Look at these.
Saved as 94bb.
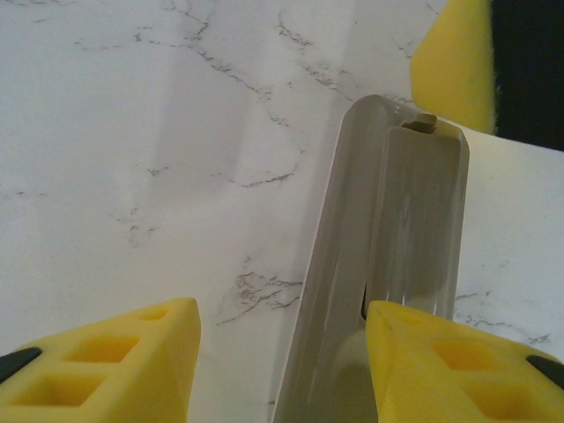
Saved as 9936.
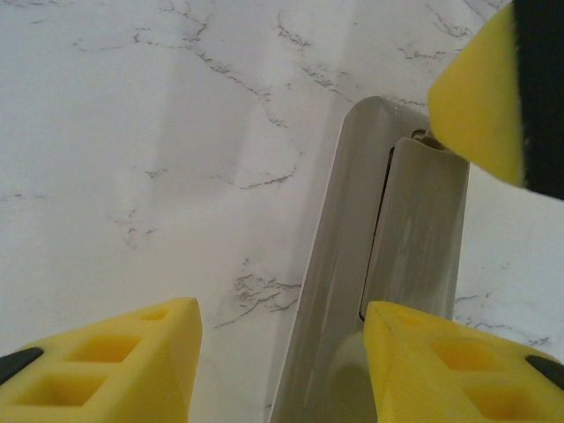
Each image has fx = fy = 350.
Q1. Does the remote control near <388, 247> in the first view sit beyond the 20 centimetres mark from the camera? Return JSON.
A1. {"answer": false}

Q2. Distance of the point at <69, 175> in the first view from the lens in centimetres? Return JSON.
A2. {"answer_cm": 10.6}

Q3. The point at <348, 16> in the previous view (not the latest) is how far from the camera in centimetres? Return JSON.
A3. {"answer_cm": 15.0}

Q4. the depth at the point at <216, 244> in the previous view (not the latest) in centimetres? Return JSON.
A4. {"answer_cm": 11.2}

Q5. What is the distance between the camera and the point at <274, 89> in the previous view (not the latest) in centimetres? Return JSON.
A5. {"answer_cm": 13.1}

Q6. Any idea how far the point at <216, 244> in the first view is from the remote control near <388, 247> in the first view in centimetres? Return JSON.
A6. {"answer_cm": 5.4}

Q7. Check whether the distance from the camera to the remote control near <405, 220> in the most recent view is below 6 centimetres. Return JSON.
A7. {"answer": false}

